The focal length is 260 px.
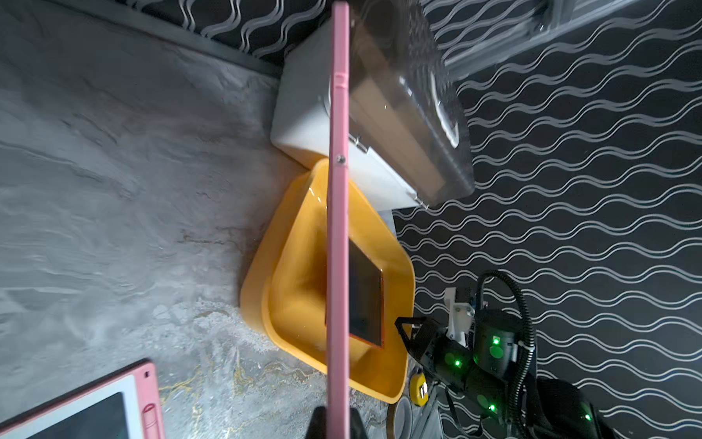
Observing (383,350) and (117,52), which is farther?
(383,350)

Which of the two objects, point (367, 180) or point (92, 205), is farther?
point (367, 180)

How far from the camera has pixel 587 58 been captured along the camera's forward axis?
515 mm

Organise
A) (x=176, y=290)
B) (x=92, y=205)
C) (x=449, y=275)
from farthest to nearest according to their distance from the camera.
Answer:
(x=449, y=275), (x=176, y=290), (x=92, y=205)

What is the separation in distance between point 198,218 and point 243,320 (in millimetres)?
126

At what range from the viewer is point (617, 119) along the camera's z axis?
503mm

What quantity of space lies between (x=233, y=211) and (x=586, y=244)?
663 mm

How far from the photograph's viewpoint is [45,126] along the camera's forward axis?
0.19 m

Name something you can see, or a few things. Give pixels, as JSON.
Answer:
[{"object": "pink-framed writing tablet", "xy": [339, 232]}]

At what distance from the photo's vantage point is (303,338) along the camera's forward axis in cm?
39.7

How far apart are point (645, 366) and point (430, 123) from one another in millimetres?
605

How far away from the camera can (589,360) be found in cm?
55.8

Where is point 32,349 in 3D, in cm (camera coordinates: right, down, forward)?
(-23.1, 8.8, 18.3)

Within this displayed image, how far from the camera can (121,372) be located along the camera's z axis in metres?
0.22

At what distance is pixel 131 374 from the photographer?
0.23 metres

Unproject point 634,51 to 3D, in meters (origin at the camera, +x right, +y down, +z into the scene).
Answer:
(0.508, -0.282, 0.480)

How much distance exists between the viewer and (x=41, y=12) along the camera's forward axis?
189mm

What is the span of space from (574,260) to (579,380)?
235 millimetres
